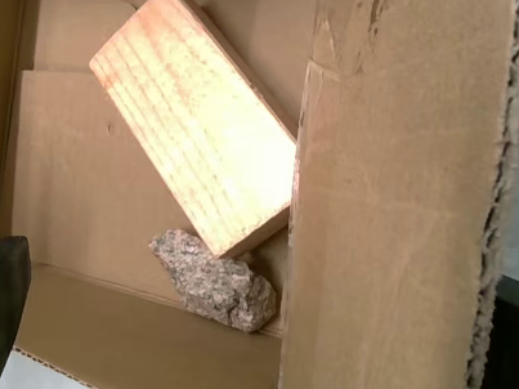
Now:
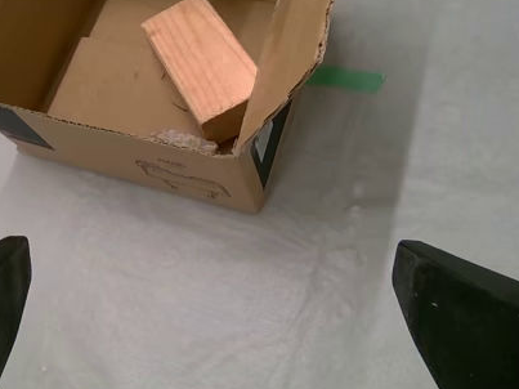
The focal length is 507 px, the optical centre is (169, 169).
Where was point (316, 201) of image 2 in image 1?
hidden
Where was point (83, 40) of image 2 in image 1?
[26, 76]
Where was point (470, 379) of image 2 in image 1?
on the gripper
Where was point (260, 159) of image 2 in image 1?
hidden
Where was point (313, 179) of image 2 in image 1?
hidden
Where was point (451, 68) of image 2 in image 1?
out of view
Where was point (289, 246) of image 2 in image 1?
out of view
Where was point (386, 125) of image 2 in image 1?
out of view
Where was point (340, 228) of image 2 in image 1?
hidden
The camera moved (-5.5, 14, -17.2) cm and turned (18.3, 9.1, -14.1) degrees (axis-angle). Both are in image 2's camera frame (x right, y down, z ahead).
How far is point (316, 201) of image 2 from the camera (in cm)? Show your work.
In image 1: hidden, so can't triangulate
Estimated depth ≈ 37.1 cm
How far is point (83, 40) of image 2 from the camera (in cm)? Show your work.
In image 1: (26, 76)
Lens distortion: small
Without the rotation = (26, 76) rotated by (-18.3, -9.1, 14.1) degrees = (-53, 194)
Parallax in y = 194 - 40 = 154 px
Pixels from centre = 194 - 169 = 25 px
Depth = (focal length * move down - pixels from centre * move ahead) / parallax = (507 * 14 - 25 * (-17.2)) / 154 = (7098 - (-430)) / 154 = 7528 / 154 = 48.9 cm
